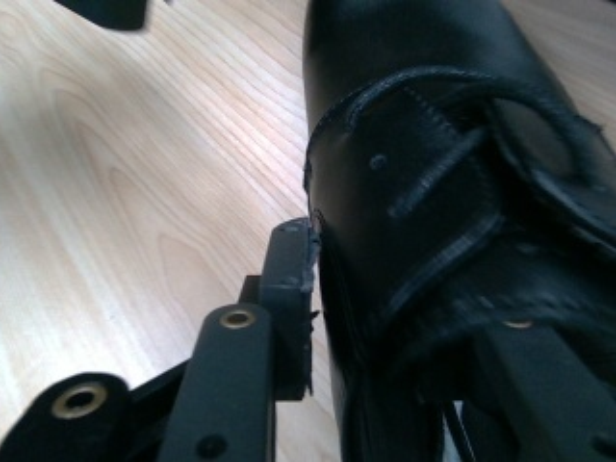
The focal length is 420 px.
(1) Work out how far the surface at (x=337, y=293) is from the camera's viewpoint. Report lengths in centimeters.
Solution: Its depth is about 8.8 cm.
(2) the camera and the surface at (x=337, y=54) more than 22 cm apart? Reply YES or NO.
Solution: NO
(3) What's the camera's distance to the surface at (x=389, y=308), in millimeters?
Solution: I'd estimate 75 mm.
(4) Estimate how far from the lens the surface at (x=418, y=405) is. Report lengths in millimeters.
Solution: Depth: 73 mm.
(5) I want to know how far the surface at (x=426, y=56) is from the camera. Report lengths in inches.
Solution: 4.4 in from the camera.
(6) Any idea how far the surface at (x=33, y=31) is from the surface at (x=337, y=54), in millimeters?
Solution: That's roughly 286 mm.
